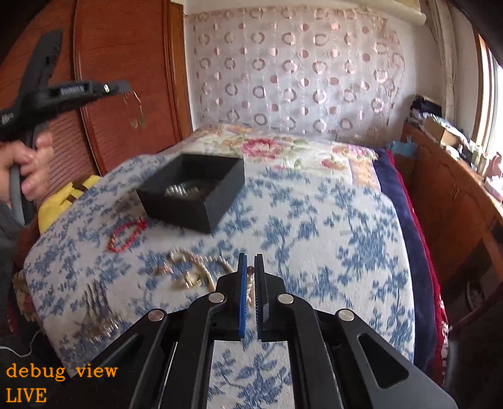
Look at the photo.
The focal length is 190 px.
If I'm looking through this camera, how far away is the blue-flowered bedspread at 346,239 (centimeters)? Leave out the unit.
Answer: 24.1
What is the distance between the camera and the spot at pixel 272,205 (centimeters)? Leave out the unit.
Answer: 30.1
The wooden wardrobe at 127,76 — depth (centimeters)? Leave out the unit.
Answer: 73.0
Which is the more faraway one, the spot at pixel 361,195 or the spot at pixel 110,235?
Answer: spot at pixel 361,195
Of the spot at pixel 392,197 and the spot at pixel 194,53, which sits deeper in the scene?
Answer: spot at pixel 194,53
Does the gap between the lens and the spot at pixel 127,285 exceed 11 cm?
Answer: Yes.
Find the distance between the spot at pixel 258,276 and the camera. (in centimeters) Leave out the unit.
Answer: 9.8
